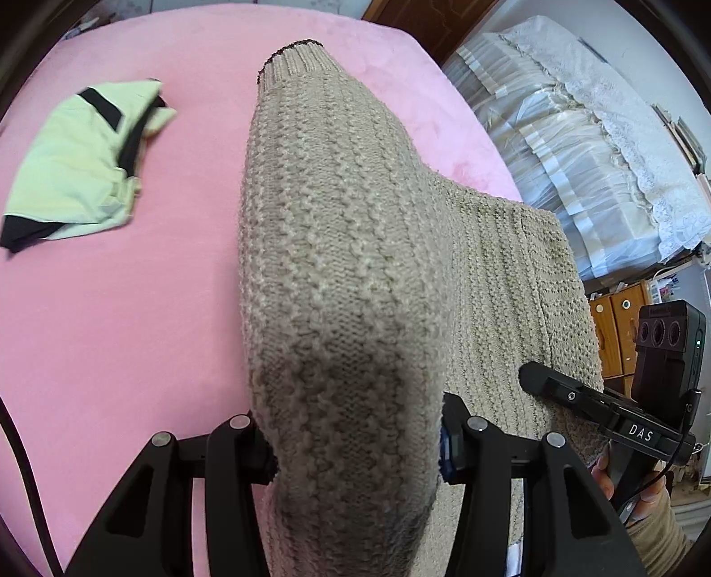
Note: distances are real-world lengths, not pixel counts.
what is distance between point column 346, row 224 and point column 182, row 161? 38.7 centimeters
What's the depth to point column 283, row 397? 6.3 centimeters
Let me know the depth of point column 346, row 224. 7.1 centimeters
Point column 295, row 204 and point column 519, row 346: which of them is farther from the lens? point column 519, row 346
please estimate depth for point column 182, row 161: 31.3 centimeters
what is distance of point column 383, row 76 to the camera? 58.0 centimeters
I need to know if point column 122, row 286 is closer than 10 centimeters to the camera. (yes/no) no
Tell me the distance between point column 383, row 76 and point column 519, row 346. 74.1 centimeters
